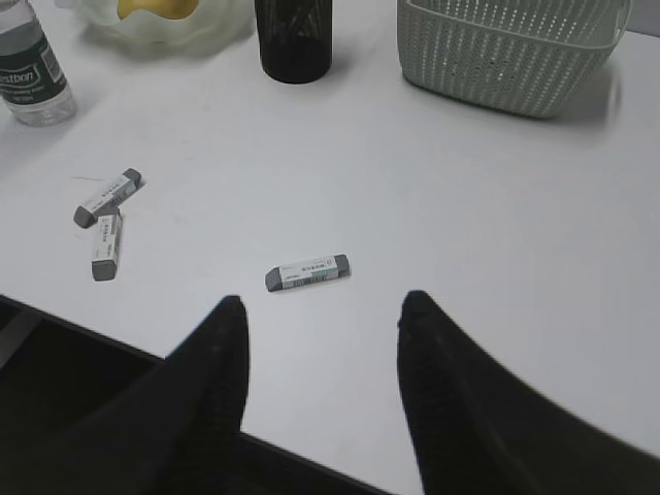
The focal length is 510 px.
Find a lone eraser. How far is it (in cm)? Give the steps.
Location: (307, 272)
Opposite edges: (265, 282), (349, 263)
Apparent size = √((349 - 265)² + (282 - 263)²) = 86 px
Physical size ≈ 6.4 cm
Depth = focal length × physical size / apparent size = 510 × 6.4 / 86 = 38.0 cm
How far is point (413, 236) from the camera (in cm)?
41.1
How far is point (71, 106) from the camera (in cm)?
48.0
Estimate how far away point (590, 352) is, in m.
0.354
